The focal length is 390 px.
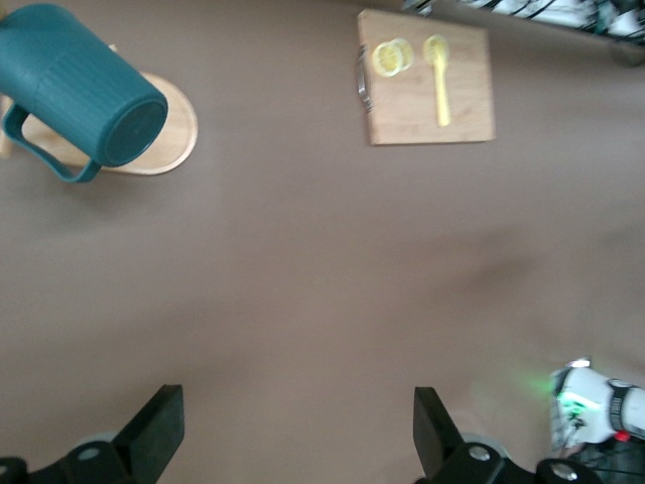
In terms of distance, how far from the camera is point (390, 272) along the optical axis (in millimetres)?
767

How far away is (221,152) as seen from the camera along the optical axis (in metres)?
0.595

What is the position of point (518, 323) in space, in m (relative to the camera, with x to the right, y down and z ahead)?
(0.484, 0.193, 0.975)

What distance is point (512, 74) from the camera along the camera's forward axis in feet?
3.019

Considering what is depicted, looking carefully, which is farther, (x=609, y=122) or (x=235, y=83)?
(x=609, y=122)

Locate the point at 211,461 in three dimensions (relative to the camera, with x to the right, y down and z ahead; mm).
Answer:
(-180, 337, 607)

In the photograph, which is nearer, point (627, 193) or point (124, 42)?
point (124, 42)

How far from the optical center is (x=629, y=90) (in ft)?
3.927

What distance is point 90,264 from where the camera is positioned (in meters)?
0.517

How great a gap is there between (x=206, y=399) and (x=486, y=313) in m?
0.647

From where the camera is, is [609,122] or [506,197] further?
[609,122]

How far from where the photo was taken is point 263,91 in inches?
24.55

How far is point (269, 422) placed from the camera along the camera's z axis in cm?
65.2

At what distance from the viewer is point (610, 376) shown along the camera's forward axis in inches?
47.93

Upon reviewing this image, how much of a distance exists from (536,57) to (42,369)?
1183 mm

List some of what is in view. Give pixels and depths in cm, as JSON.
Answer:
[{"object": "cup", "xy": [86, 96], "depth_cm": 28.2}]

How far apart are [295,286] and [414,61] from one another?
48.8 centimetres

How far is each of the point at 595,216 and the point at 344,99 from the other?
887mm
